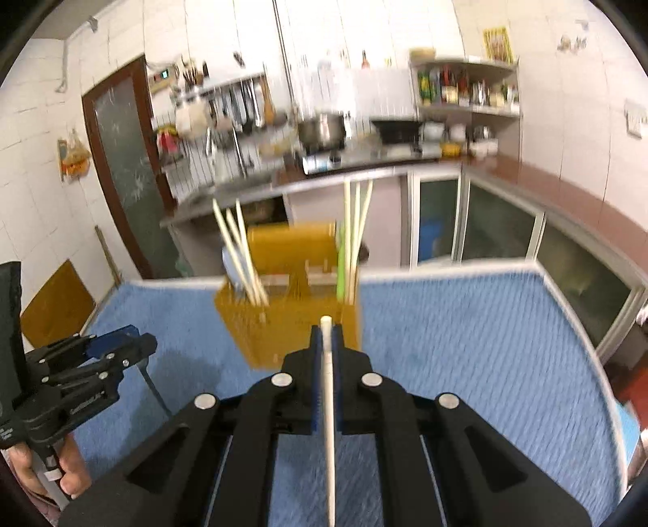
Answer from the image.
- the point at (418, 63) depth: 114.7 cm.
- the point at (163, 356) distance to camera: 34.0 cm.
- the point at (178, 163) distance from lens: 123.6 cm.
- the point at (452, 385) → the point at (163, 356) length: 43.8 cm.
